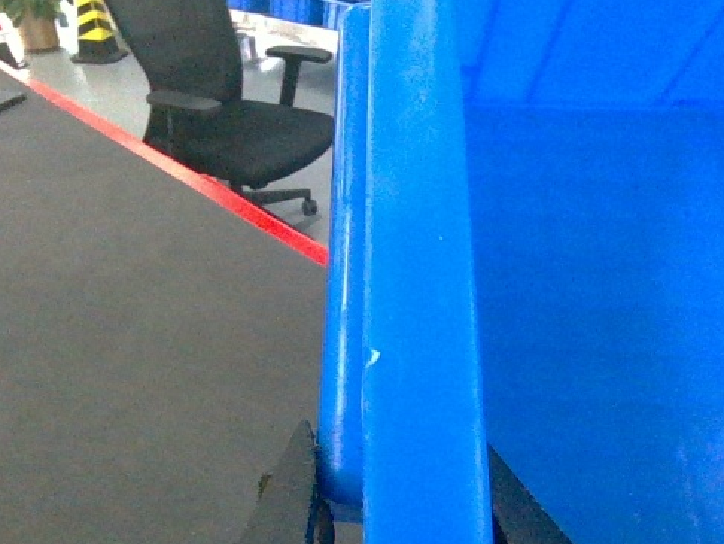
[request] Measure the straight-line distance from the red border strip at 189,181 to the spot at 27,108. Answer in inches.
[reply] 16 inches
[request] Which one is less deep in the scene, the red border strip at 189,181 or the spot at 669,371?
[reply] the spot at 669,371
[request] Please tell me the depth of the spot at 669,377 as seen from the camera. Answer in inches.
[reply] 10 inches
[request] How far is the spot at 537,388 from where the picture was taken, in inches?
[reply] 10 inches
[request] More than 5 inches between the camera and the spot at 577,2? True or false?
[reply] true
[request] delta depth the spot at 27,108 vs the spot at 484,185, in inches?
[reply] 28 inches
